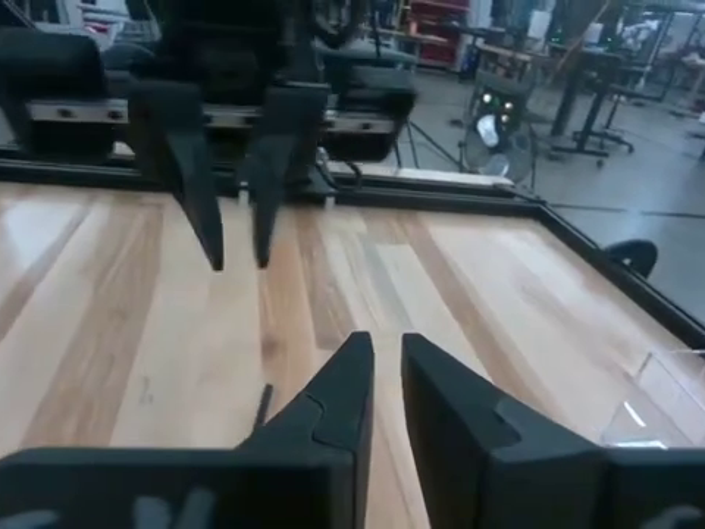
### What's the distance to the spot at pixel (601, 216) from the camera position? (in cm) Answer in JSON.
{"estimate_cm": 320}

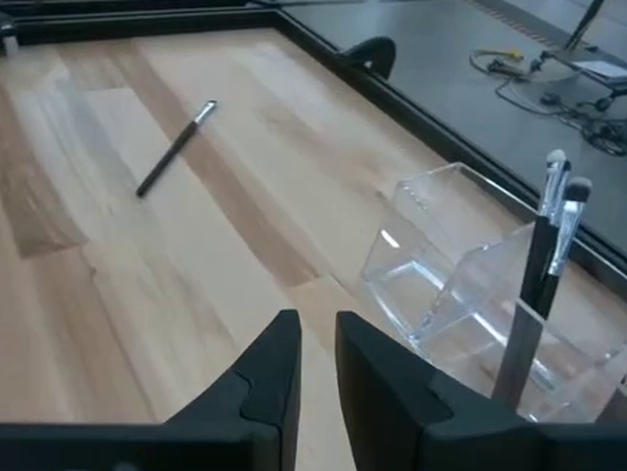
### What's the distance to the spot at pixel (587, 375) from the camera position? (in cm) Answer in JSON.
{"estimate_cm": 29}

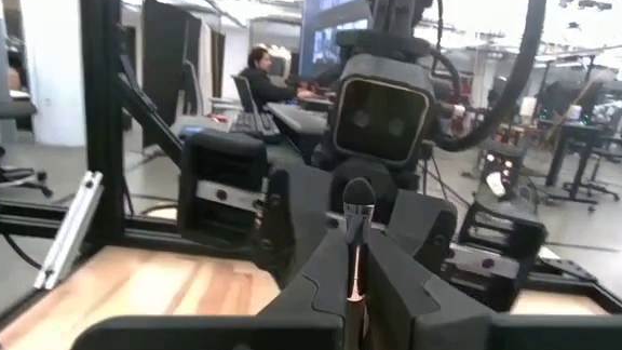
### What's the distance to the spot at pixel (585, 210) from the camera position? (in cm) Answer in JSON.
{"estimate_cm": 380}

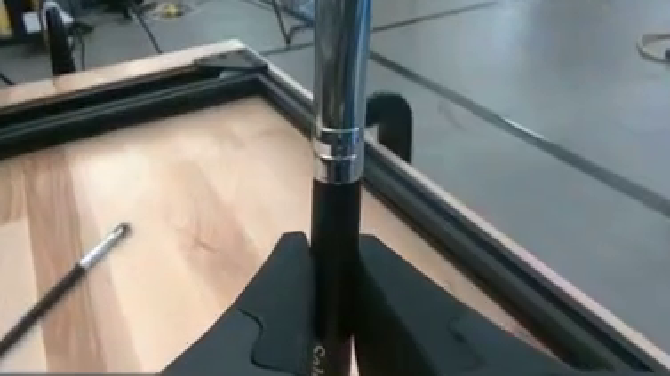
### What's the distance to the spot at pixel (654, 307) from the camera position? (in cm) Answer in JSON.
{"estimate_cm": 149}

